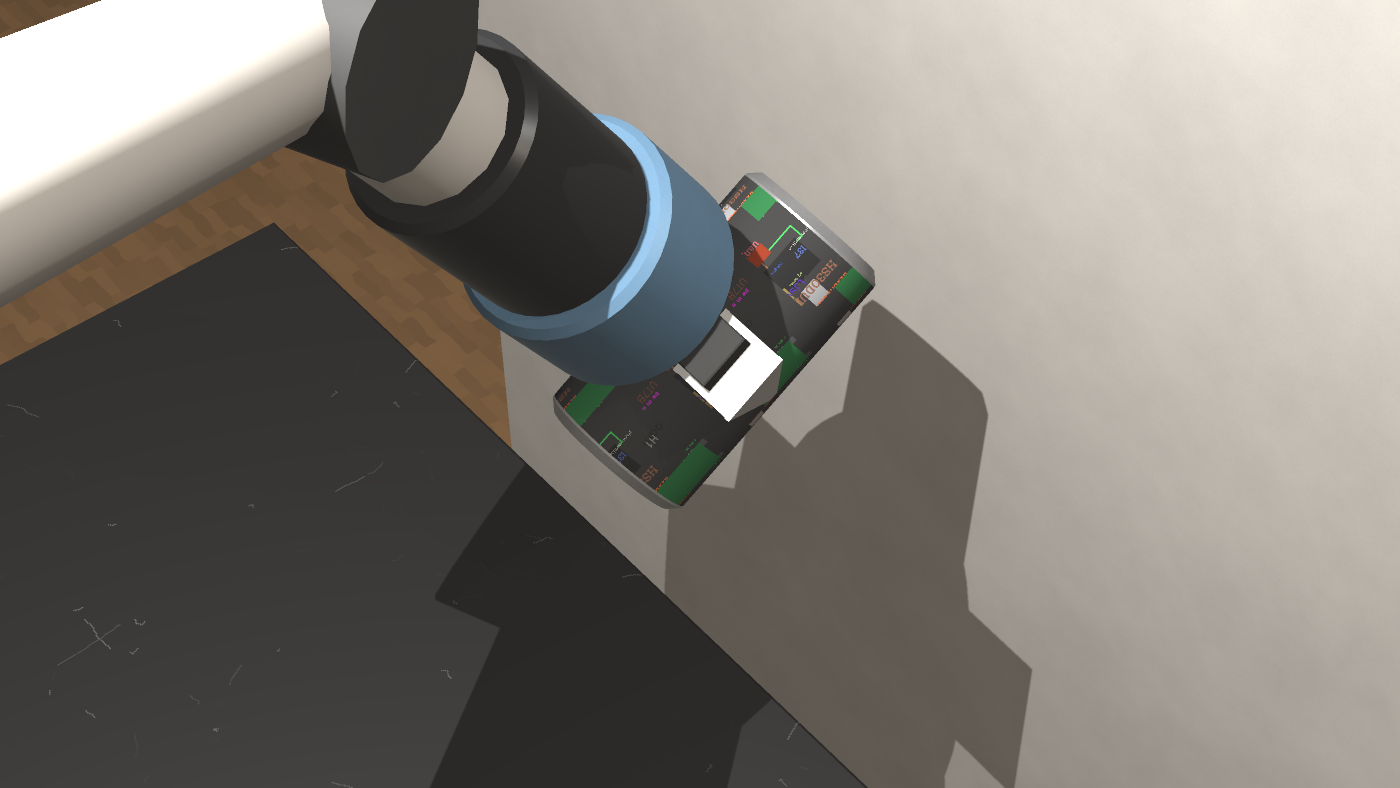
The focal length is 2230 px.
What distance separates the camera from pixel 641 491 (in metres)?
0.841

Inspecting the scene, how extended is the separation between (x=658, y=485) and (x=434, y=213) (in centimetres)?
19.6

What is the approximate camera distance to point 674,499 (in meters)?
0.849

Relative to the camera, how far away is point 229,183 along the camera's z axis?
2324mm

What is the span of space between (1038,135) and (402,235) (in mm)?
284

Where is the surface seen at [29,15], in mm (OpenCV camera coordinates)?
(-757, -427, 2517)

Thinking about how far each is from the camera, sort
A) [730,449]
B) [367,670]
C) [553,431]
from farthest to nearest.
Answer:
1. [553,431]
2. [367,670]
3. [730,449]

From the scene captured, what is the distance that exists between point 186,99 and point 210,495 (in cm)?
54.1

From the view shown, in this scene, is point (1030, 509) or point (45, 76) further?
point (1030, 509)

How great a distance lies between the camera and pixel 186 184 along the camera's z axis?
527mm

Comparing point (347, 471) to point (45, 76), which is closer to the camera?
point (45, 76)

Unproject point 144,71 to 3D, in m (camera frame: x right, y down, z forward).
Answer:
(-0.127, -0.074, 0.508)

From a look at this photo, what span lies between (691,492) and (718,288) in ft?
0.366

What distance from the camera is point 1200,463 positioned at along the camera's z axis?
0.877 m

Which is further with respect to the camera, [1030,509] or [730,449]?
[1030,509]

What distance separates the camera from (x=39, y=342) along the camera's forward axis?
7.112ft

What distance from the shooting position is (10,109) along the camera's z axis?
463mm

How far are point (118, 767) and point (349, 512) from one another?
6.34 inches

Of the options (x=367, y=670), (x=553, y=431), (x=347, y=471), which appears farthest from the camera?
(x=553, y=431)

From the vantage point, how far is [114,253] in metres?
2.252

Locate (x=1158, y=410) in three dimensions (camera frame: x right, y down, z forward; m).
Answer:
(0.181, 0.007, 0.881)

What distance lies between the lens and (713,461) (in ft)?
2.793

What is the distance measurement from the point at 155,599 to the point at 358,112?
456 mm
